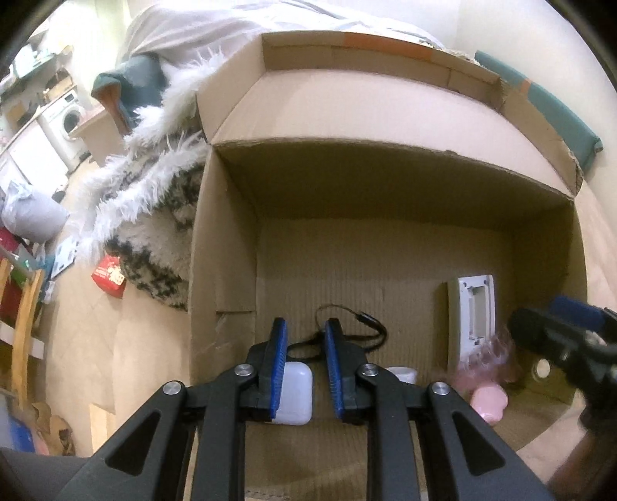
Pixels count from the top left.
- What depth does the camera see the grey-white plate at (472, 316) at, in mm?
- 164 millimeters
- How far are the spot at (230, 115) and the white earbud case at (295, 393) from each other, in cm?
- 19.4 centimeters
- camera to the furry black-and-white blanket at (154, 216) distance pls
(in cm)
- 17.0 centimeters
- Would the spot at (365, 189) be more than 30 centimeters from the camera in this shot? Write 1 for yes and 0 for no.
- 0
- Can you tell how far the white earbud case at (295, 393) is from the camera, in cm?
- 15.7 centimeters
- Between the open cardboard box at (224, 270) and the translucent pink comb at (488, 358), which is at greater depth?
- the translucent pink comb
